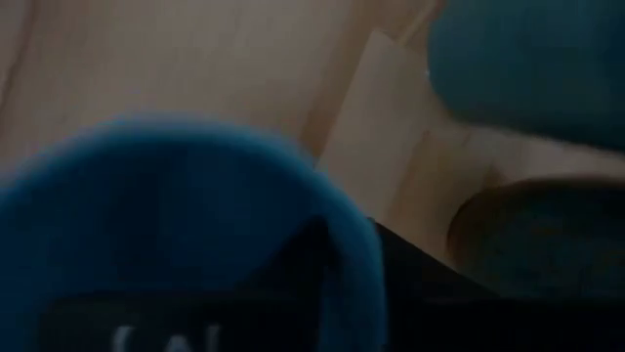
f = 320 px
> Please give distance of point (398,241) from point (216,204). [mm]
103 mm.
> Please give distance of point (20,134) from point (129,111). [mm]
46 mm.
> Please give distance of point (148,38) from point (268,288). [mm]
131 mm.
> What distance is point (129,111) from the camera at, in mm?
143 mm.
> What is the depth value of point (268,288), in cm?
6.1 cm.
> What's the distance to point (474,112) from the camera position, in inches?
5.8 in.
